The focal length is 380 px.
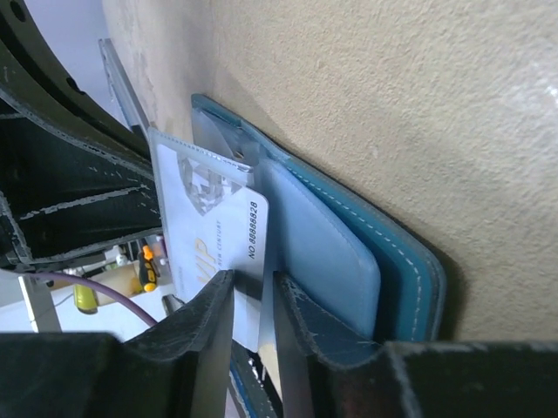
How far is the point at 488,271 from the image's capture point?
0.219ft

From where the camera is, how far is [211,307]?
97 millimetres

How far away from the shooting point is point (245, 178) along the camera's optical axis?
4.86 inches

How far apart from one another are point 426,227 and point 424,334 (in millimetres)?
22

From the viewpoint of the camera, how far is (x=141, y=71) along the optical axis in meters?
0.336

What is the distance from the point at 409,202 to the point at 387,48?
30mm

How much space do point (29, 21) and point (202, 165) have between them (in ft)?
0.316

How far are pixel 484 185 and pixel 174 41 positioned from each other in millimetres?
190

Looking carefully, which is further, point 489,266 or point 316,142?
point 316,142

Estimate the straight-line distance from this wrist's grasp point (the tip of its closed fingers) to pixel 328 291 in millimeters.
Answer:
49

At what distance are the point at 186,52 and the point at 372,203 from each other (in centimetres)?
14.8

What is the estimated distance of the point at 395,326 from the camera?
0.085 meters

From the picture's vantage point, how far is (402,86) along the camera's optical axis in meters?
0.072

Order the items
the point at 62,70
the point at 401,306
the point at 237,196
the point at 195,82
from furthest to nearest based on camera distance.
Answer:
the point at 195,82, the point at 62,70, the point at 237,196, the point at 401,306

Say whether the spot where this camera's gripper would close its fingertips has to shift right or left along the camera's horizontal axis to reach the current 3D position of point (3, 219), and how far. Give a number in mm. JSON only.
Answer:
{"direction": "left", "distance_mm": 96}

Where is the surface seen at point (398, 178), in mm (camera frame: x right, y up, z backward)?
(25, 6, -81)

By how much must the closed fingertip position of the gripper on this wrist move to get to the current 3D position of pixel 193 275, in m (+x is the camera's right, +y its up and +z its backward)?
(-0.028, -0.002, -0.020)

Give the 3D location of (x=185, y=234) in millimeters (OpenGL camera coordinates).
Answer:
(-39, -11, -156)

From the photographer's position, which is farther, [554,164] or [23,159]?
[23,159]

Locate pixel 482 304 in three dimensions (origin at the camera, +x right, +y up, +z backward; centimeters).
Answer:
(3.7, -1.7, -7.0)

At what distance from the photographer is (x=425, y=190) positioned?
75mm

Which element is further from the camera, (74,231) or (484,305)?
(74,231)

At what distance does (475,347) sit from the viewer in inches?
1.33

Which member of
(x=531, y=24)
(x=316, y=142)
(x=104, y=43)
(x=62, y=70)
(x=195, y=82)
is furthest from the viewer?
(x=104, y=43)

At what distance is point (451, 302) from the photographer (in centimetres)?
7.7

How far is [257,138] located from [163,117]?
0.194 m

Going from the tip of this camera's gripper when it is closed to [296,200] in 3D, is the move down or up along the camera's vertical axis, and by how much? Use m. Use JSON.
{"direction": "up", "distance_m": 0.031}
